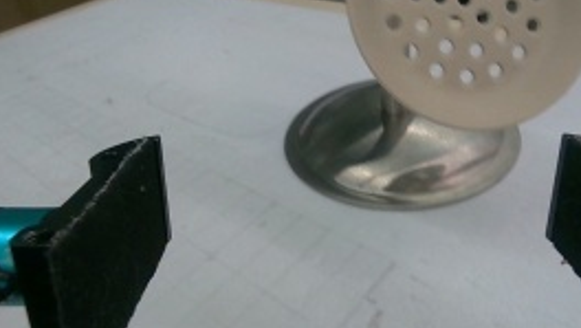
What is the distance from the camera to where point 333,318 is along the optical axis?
8.12 inches

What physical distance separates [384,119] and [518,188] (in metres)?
0.091

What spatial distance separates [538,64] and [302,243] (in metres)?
0.141

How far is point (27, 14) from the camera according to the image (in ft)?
5.951

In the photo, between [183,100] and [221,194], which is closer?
[221,194]

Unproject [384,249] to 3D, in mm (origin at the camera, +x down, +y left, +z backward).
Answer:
(41, -45, -232)

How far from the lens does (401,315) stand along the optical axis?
0.202 metres

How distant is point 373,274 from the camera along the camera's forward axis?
8.74 inches

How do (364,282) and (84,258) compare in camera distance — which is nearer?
(84,258)

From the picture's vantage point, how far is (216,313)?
21.8 centimetres

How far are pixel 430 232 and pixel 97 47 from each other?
0.431 meters

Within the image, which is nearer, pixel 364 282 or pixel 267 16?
pixel 364 282

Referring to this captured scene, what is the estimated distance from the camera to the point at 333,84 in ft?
1.234

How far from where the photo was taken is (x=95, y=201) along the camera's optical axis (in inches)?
2.93

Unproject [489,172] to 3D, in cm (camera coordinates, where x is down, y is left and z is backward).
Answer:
(0.5, -10.9, -25.8)

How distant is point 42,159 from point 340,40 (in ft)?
0.881

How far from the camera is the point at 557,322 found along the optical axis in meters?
0.189
